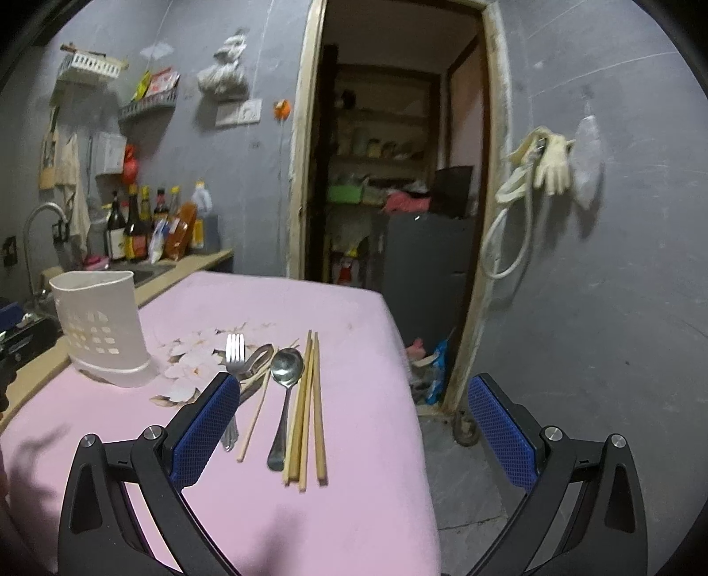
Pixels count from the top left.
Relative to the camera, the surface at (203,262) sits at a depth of 73 cm.
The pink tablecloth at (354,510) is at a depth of 16 cm.
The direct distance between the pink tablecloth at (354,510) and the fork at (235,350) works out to 26 cm.
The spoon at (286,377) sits 29 cm from the camera.
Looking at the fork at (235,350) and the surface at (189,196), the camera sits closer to the fork at (235,350).
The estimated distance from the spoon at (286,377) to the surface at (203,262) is 61 cm.
